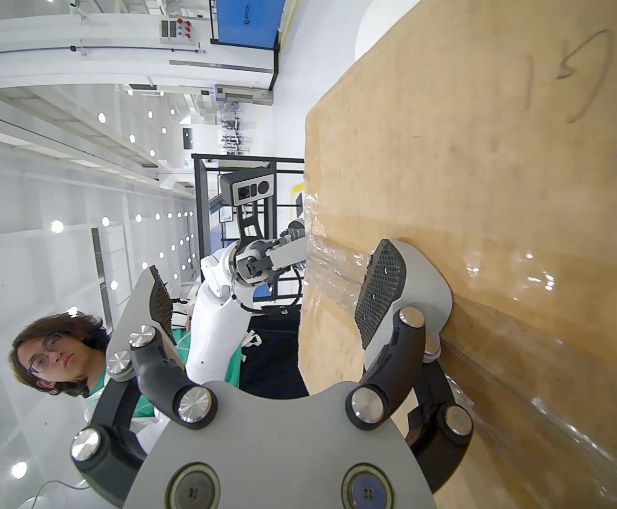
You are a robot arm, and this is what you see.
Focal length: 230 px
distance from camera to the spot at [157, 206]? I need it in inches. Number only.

224.0

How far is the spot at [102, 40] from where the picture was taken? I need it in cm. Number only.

281.9

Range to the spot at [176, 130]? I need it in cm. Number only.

513.6

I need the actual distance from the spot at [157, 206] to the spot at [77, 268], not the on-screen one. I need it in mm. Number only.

2229

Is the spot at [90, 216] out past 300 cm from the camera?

yes

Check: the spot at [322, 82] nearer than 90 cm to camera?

no

